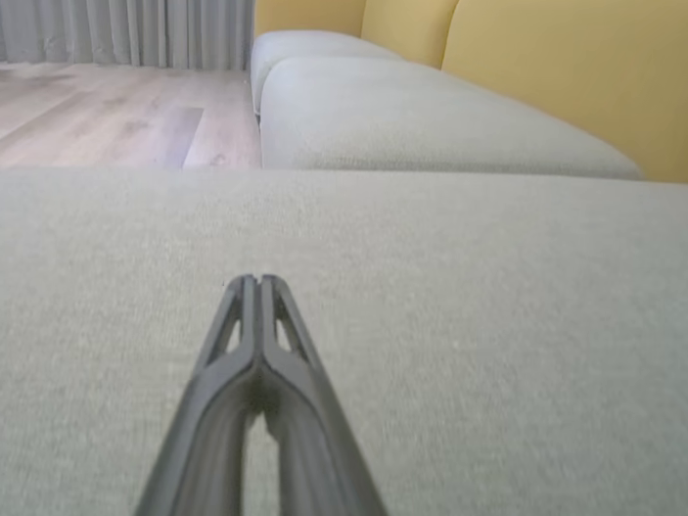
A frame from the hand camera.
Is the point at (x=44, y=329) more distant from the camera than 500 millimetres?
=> No.
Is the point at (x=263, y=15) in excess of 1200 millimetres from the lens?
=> Yes.
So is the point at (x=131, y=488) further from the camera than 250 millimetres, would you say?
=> No.
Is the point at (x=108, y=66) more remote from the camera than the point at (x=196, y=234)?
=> Yes.
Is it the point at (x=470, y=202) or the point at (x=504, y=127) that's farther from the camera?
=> The point at (x=504, y=127).
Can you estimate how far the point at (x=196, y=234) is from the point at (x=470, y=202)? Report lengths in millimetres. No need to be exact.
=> ~235 millimetres.
